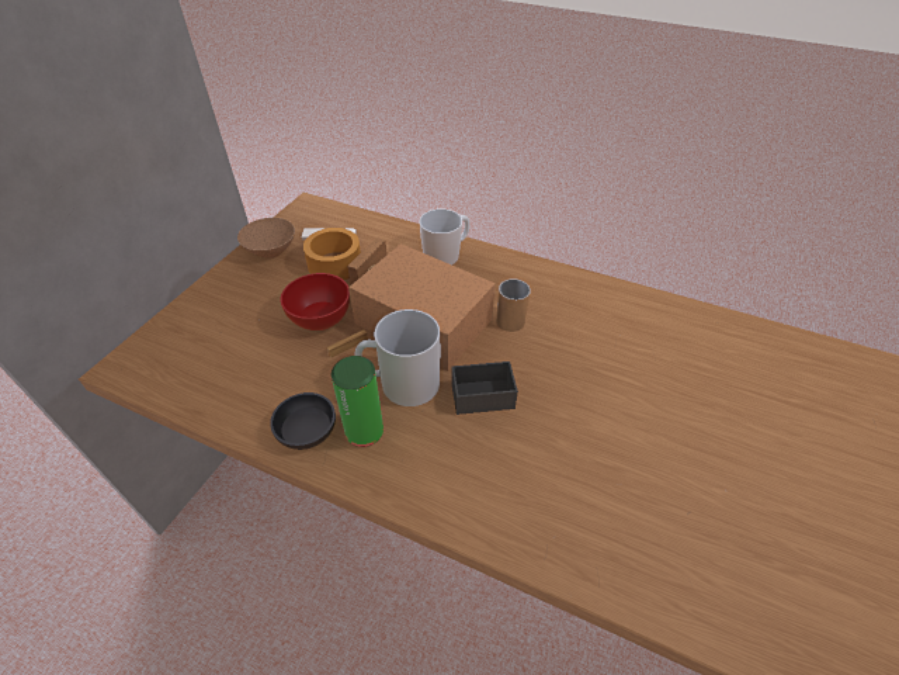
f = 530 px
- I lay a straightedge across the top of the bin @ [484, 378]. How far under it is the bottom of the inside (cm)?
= 3.8
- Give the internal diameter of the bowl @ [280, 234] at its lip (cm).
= 10.1
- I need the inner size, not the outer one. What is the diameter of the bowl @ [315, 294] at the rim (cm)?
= 10.4
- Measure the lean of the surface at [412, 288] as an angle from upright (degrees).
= 90
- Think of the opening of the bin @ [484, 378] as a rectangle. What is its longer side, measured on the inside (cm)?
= 8.0
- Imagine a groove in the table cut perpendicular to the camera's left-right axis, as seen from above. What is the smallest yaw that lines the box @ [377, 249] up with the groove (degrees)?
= 26
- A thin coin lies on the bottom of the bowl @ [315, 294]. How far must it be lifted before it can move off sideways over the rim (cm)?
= 4.5
